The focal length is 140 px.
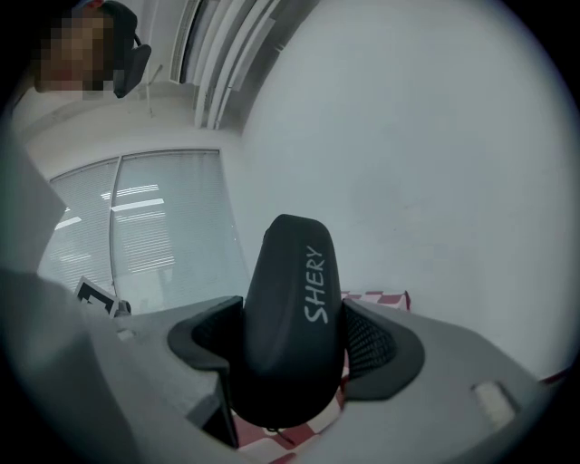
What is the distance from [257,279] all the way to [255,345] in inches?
1.84

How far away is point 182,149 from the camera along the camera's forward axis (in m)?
0.996

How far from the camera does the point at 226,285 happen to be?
98.0 cm

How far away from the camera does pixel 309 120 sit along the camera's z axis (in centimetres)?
63.5

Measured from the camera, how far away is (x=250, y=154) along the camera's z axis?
4.112 feet

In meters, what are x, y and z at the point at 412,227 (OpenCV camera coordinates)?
(0.415, -0.014, 0.378)

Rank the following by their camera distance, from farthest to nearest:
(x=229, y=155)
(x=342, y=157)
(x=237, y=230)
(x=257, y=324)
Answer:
(x=229, y=155)
(x=237, y=230)
(x=342, y=157)
(x=257, y=324)

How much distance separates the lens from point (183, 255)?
34.19 inches

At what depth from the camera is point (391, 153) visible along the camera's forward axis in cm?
38.3

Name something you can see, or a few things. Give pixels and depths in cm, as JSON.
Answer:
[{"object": "case", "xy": [291, 317], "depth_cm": 7.8}]

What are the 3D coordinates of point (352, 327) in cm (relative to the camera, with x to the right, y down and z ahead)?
(4.4, 6.9, 8.2)

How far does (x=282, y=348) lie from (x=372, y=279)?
59.4 cm

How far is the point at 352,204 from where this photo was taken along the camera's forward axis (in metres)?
0.557

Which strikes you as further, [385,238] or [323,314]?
[385,238]

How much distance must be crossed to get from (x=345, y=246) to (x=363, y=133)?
493 millimetres

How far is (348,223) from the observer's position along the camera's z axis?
588 millimetres

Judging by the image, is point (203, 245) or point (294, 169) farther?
point (203, 245)

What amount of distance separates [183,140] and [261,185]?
3.256 ft
